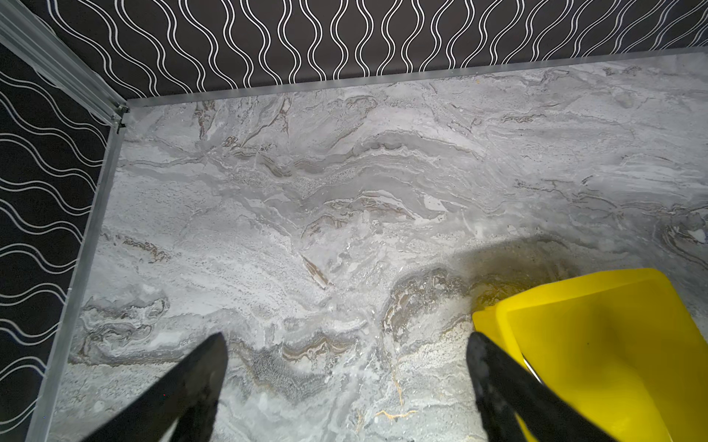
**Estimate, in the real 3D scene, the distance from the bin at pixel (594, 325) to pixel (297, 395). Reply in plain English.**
The distance is about 14.0 inches.

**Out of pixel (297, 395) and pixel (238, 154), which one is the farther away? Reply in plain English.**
Farther: pixel (238, 154)

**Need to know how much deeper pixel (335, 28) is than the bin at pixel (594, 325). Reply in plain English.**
Close to 4.0 inches.

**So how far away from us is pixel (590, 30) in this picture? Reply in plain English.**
It's roughly 17.4 inches from the lens.

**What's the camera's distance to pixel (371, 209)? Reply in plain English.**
It's roughly 13.8 inches from the lens.

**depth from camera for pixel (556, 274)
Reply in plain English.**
About 12.5 inches from the camera.

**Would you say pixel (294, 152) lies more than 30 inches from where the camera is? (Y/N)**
N

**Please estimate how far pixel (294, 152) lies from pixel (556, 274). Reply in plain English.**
Roughly 15.5 inches in a straight line.

